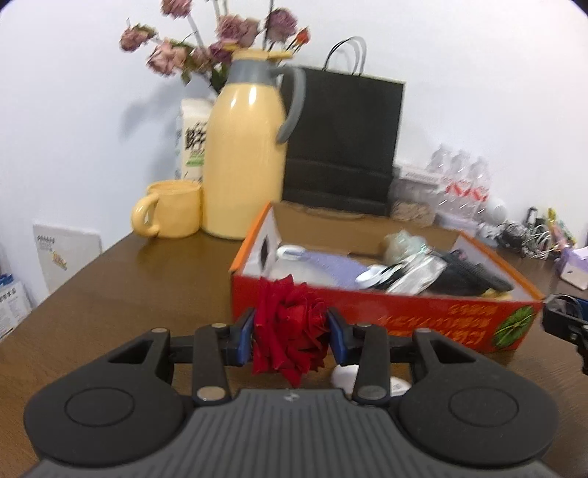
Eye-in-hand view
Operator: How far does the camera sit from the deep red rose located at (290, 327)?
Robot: About 0.127 metres.
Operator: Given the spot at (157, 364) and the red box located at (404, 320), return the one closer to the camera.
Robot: The spot at (157, 364).
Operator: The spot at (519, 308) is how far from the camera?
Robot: About 0.202 metres.
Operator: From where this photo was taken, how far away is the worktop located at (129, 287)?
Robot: About 0.280 metres.
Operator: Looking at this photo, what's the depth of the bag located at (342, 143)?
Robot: About 0.525 metres.
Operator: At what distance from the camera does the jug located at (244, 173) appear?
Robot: About 0.405 metres.
